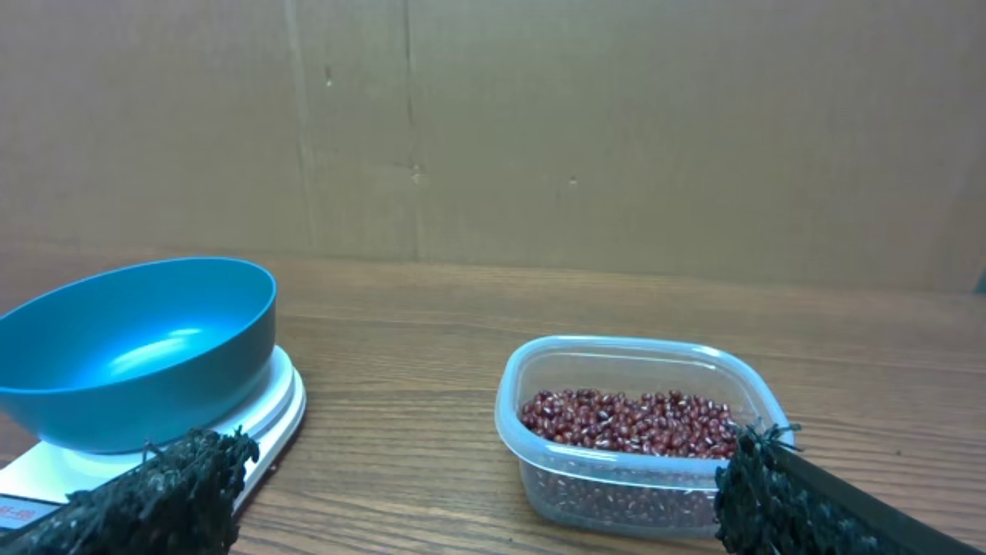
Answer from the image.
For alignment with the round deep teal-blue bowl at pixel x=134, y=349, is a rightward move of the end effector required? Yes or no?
No
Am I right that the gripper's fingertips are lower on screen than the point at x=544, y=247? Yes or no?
Yes.
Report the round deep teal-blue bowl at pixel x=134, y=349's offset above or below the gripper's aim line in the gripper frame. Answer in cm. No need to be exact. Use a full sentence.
For the arm to point straight at the round deep teal-blue bowl at pixel x=134, y=349, its up/down shift in the gripper's own frame is 14 cm down.
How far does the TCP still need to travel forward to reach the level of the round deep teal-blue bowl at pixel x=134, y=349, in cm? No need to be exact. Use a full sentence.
The gripper's remaining advance to be level with the round deep teal-blue bowl at pixel x=134, y=349 is 25 cm.
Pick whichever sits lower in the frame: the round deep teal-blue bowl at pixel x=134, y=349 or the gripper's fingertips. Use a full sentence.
The gripper's fingertips are lower in the frame.
